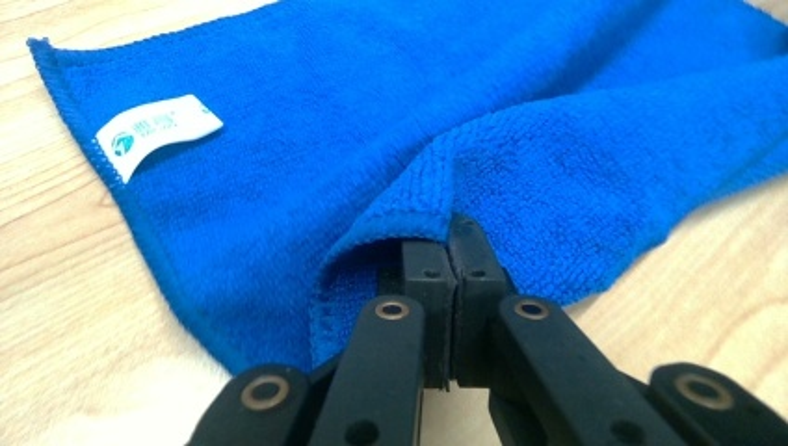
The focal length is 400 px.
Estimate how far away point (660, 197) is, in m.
0.115
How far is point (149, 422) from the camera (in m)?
0.096
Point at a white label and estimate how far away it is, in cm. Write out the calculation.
Position in the image: (158, 131)
Opposite edges: (108, 157), (201, 102)
Apparent size = √((201 − 108)² + (157 − 102)²) = 108 px
Real size ≈ 3.4 cm
Depth = focal length × real size ÷ apparent size = 400 × 3.4 ÷ 108 = 12.6 cm
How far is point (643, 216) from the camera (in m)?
0.110
